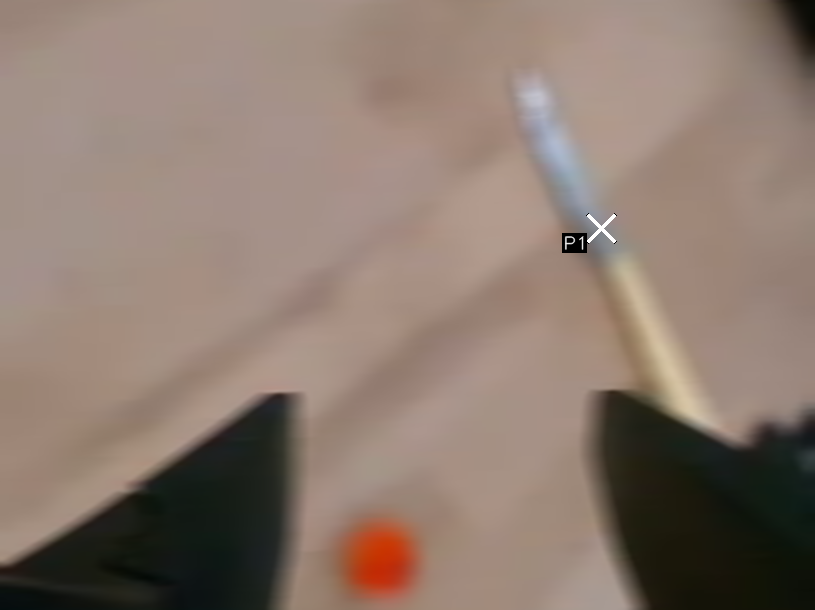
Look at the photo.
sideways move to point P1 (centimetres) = right 11.2
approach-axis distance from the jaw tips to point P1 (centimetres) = 29.8
